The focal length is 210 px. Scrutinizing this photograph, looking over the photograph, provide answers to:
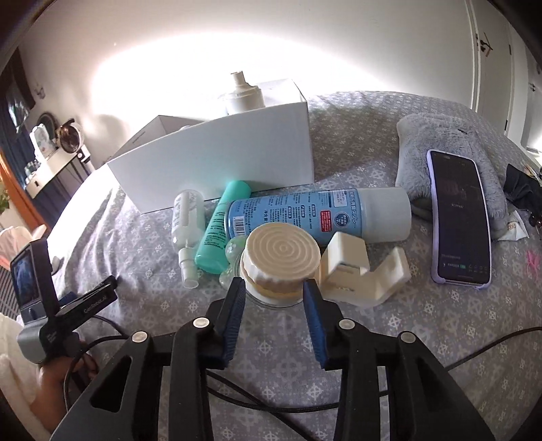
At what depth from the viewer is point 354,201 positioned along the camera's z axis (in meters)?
0.165

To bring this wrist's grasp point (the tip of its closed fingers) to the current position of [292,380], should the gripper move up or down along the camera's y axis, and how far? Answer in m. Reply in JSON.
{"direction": "down", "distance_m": 0.076}

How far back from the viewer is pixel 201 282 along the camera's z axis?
8.13 inches

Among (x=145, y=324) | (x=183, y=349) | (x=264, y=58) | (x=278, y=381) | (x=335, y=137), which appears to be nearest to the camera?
(x=183, y=349)

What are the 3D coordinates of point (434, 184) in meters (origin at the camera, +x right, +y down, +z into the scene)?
(0.183, -0.051, 0.174)

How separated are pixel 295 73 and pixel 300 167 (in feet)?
3.276

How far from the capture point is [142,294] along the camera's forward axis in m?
0.203

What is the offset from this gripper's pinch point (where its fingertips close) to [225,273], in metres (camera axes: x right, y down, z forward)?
(-0.042, 0.003, 0.061)

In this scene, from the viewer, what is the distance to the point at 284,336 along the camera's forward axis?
155 millimetres

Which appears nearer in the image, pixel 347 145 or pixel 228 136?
pixel 228 136

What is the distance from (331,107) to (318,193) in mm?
379

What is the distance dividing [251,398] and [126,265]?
9.27 inches

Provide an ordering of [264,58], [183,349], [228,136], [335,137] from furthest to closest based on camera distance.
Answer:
[264,58] → [335,137] → [228,136] → [183,349]

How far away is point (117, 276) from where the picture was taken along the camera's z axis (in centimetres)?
22.8

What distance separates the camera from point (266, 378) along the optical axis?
0.434 ft

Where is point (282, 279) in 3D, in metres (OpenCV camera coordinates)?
(0.007, 0.027, 0.112)

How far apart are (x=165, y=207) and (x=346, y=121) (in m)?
0.380

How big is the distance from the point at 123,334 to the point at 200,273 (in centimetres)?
12.0

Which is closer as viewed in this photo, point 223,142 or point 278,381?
point 278,381

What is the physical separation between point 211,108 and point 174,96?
93.6 centimetres

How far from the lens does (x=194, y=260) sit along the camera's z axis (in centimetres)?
20.6

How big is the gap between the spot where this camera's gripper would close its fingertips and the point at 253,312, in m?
0.061

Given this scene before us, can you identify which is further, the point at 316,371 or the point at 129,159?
the point at 129,159

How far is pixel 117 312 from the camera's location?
18.9 centimetres

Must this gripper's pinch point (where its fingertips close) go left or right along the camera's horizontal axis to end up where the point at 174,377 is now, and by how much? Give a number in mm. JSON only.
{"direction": "left", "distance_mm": 31}

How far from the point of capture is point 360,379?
0.047 m

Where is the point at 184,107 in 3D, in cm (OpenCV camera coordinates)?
(-51.3, -74.3, 102.7)
